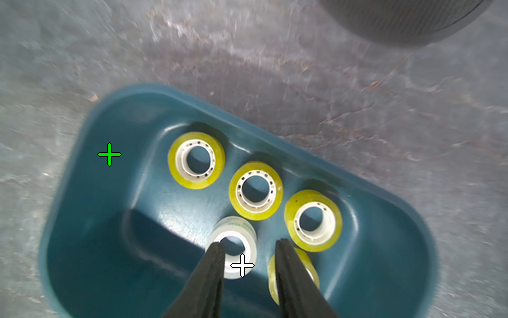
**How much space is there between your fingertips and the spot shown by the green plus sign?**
0.131 m.

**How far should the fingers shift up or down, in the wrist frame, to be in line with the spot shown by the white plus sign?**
Down by 0.069 m.

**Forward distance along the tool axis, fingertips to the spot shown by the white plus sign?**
0.040 m.

